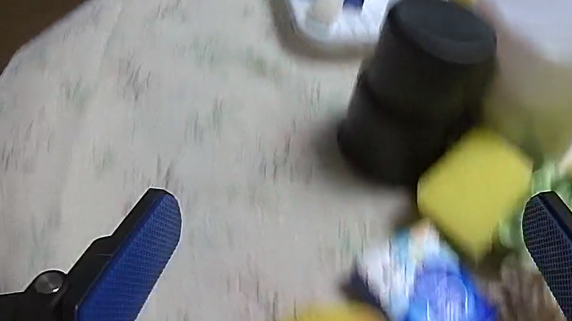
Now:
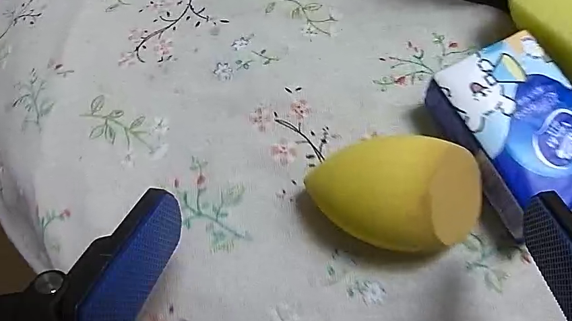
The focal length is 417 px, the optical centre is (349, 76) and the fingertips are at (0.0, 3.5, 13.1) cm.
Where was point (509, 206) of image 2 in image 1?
out of view
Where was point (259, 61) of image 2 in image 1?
[225, 237]
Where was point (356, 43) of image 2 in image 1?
[299, 227]
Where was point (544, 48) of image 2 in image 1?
[442, 234]
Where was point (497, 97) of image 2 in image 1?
[401, 278]
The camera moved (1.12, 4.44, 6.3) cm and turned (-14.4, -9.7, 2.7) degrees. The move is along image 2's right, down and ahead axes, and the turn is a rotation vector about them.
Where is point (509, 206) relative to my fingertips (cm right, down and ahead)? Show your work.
Match in image 1: out of view, so can't triangulate
Estimated depth: about 13.7 cm
Right of the camera: about 5.7 cm
Down from the camera: about 4.7 cm
From the fingertips = (right, down, depth) - fingertips = (5.7, 4.7, 13.7) - (0.0, 3.5, 13.1) = (5.7, 1.2, 0.6) cm
Between the fingers? no
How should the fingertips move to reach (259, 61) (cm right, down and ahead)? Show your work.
Match in image 1: (225, 237)
Lens distortion: too large to triangulate
Estimated depth: about 18.6 cm
Right of the camera = (x - centre x) * depth / focal length = (259 - 349) * 18.6 / 417 = -4.0 cm
Down from the camera = (y - centre y) * depth / focal length = (61 - 76) * 18.6 / 417 = -0.7 cm
From the fingertips = (right, down, depth) - fingertips = (-4.0, -0.7, 18.6) - (0.0, 3.5, 13.1) = (-4.0, -4.2, 5.5) cm
Between the fingers? no
